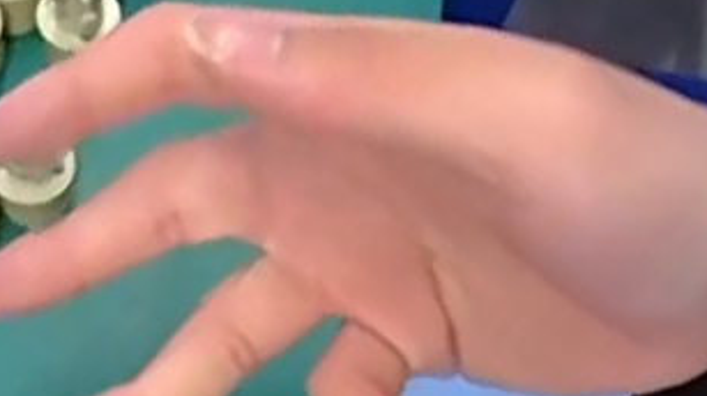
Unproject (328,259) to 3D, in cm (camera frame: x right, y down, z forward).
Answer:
(-0.5, 1.3, 27.9)

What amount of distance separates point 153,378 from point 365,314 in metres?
0.046

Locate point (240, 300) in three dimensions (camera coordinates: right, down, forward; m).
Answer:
(-0.023, 0.021, 0.277)

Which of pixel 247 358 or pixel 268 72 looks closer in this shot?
pixel 268 72

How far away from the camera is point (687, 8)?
1315 millimetres

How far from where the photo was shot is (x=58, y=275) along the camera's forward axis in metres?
0.283

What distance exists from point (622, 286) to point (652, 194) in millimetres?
22

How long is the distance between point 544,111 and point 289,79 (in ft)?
0.140

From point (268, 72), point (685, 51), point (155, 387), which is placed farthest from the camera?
point (685, 51)

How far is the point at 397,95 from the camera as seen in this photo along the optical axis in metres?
0.222

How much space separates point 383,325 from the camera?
278 mm

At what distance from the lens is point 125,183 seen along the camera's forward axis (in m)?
0.285

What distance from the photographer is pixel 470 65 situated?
0.226 meters

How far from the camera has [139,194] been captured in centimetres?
28.4

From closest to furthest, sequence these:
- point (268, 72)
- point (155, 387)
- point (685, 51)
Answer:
1. point (268, 72)
2. point (155, 387)
3. point (685, 51)

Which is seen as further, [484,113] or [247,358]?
[247,358]

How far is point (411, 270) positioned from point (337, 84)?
0.230 ft

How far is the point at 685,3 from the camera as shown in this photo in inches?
51.74

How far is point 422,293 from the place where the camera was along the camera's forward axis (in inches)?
11.05

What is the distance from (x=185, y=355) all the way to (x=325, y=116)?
0.247 feet

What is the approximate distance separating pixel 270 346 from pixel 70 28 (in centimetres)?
14.6

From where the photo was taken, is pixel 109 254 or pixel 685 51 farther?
pixel 685 51

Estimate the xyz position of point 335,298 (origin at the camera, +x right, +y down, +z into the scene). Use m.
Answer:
(-0.004, 0.021, 0.278)
